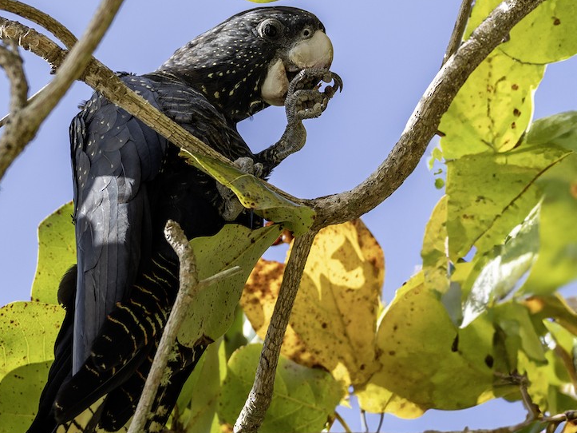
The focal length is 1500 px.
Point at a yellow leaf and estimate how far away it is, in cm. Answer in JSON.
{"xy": [327, 302], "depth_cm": 128.3}
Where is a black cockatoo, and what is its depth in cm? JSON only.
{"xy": [131, 284], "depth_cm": 118.1}
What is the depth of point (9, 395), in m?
1.211
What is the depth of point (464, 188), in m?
1.127
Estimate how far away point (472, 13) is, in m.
1.153
